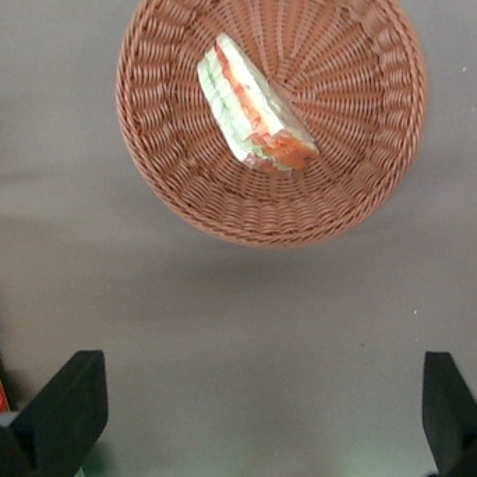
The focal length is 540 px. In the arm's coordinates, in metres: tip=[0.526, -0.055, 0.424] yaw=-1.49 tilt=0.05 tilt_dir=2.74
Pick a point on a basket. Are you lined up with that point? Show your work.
Basket: at (315, 20)
Where the gripper would land: (303, 161)
Gap right in the picture ≈ 0.013 m
Gap up in the picture ≈ 0.133 m
Picture right, in the arm's axes = (cos(yaw), sin(yaw)) = (cos(-1.49), sin(-1.49)) = (0.081, -0.997)
Picture up, in the arm's axes = (-sin(yaw), cos(yaw)) = (0.997, 0.081)
Move = gap right * picture right + gap up * picture up = 0.013 * (0.081, -0.997) + 0.133 * (0.997, 0.081) = (0.134, -0.002) m
Target = tip + move = (0.526, -0.055) + (0.134, -0.002) = (0.660, -0.057) m
Distance to move = sqrt(0.134^2 + (-0.002)^2) = 0.134 m
Lined up (within 0.02 m)? 0.134 >= 0.02, so no
